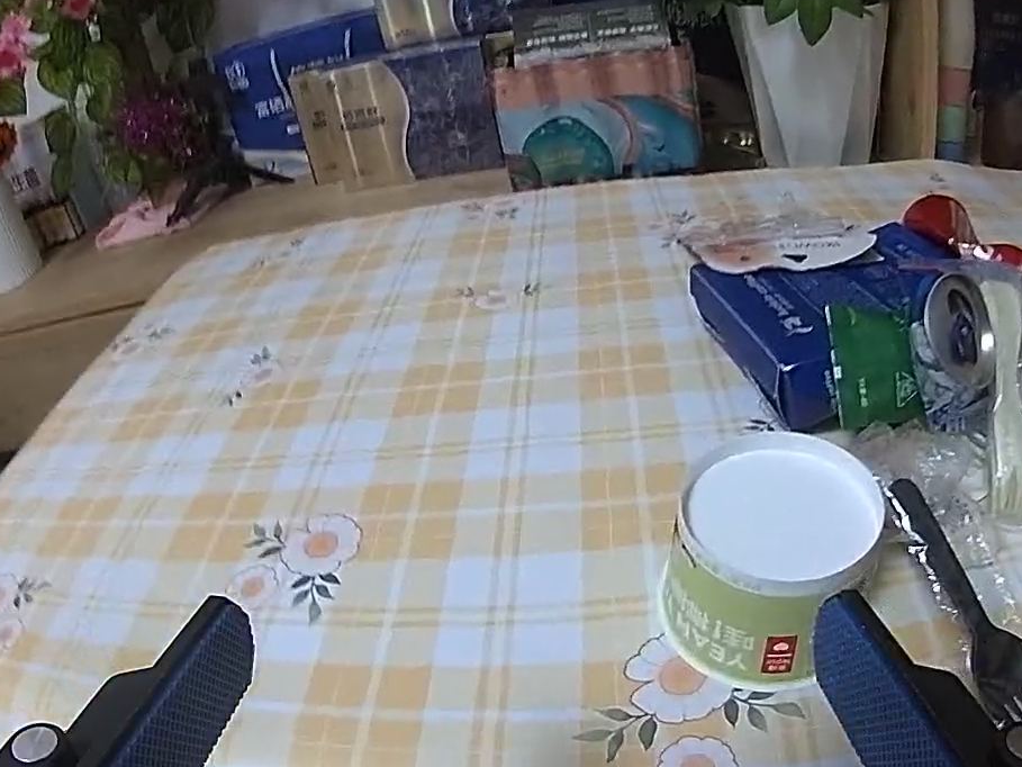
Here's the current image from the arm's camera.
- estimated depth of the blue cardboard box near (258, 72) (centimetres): 86
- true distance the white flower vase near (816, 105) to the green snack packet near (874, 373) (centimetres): 45
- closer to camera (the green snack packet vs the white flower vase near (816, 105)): green snack packet
